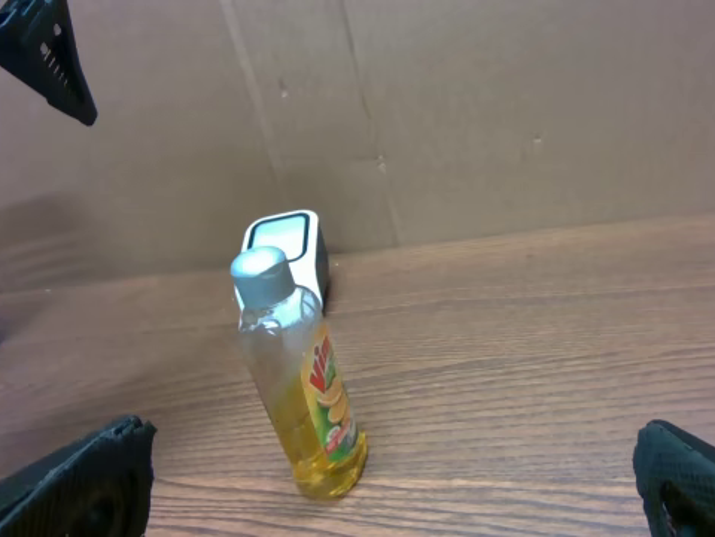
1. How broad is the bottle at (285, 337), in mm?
approximately 46 millimetres
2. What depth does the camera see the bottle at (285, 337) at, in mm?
approximately 262 millimetres
